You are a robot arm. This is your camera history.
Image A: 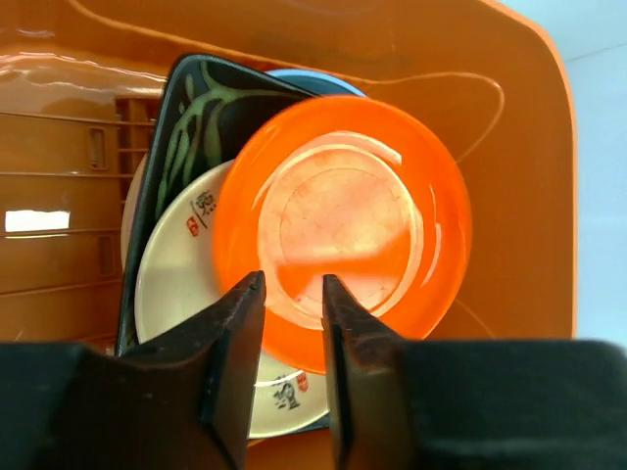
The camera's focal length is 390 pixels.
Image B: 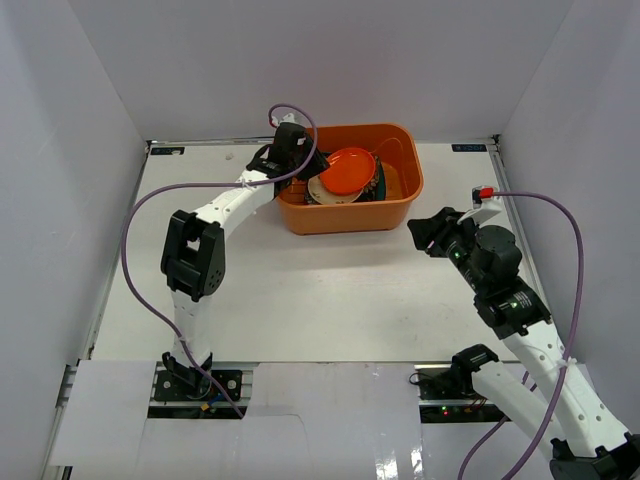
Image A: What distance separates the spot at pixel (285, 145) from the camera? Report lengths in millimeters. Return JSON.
{"result_mm": 174}
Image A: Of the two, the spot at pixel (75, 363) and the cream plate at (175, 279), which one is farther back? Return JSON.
{"result": "cream plate at (175, 279)"}
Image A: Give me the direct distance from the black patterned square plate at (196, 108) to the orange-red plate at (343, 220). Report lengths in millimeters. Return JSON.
{"result_mm": 87}
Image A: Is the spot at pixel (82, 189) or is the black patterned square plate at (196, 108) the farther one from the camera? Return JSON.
{"result": "spot at pixel (82, 189)"}
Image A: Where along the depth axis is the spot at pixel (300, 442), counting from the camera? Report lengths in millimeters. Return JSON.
{"result_mm": 246}
